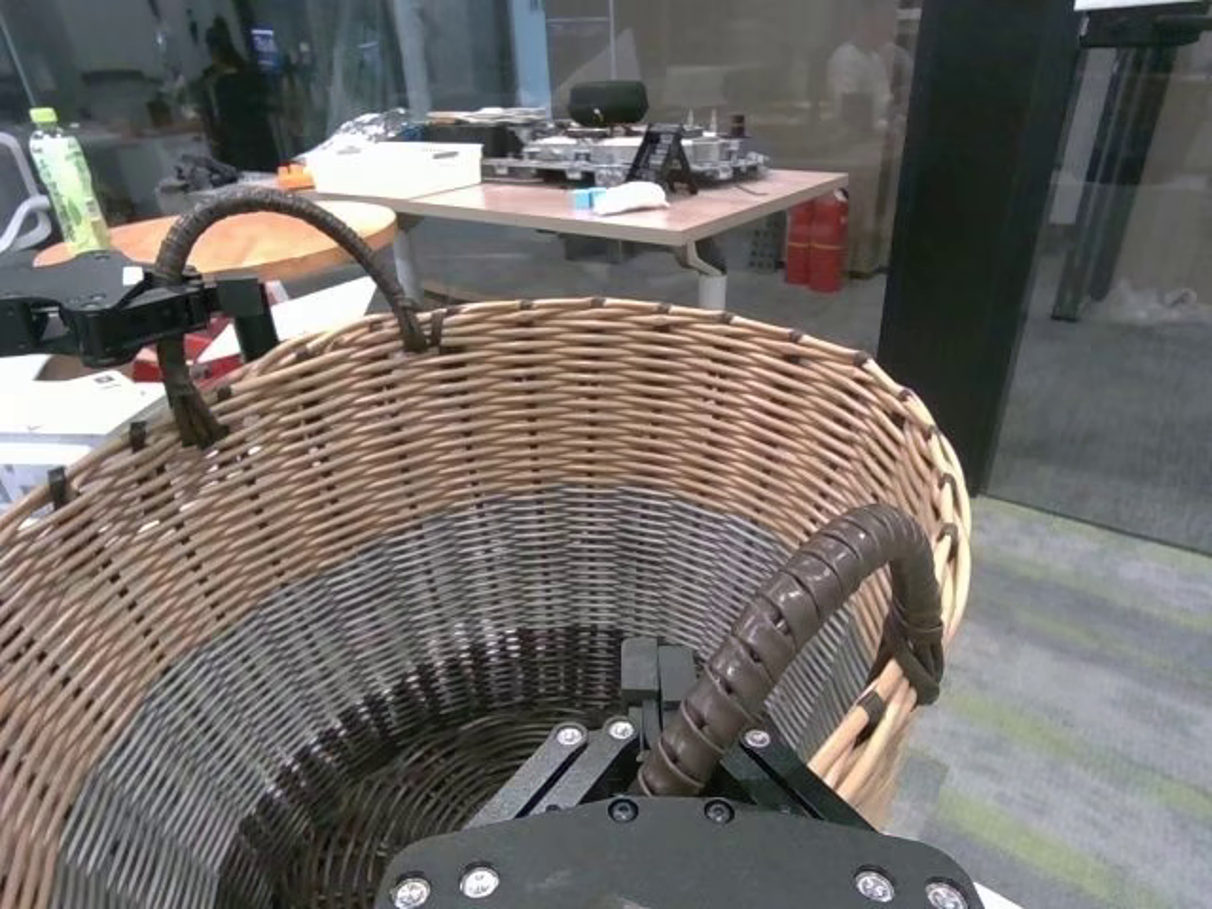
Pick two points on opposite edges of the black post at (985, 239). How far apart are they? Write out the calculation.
Real size: about 27.6 cm
Edges: (896, 227), (1035, 246)
Size in pixels = sqrt((1035 - 896)^2 + (246 - 227)^2) = 140 px
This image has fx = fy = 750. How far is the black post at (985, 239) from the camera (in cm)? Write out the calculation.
Distance = focal length * real size / size in pixels = 750 * 27.6 / 140 = 147.9 cm
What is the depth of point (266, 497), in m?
0.383
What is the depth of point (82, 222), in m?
1.193
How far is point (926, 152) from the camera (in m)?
1.538
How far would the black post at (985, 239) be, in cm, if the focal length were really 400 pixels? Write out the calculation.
Distance = focal length * real size / size in pixels = 400 * 27.6 / 140 = 78.9 cm
